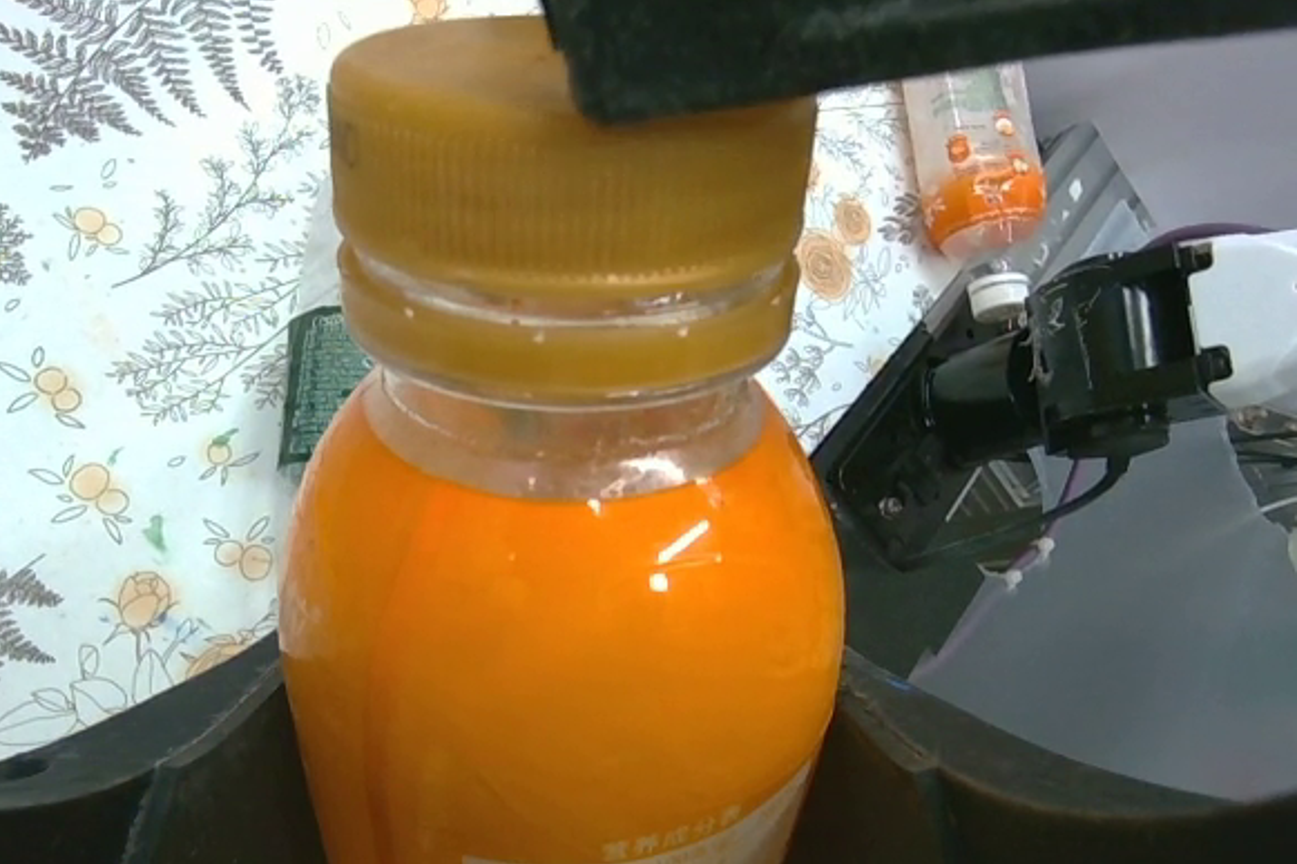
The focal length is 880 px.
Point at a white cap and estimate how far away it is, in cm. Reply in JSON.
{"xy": [996, 295], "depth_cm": 50.2}
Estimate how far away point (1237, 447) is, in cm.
64.7
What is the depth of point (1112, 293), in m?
0.38
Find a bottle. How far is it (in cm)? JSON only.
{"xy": [561, 588], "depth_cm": 7.3}
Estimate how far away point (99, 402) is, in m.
0.30
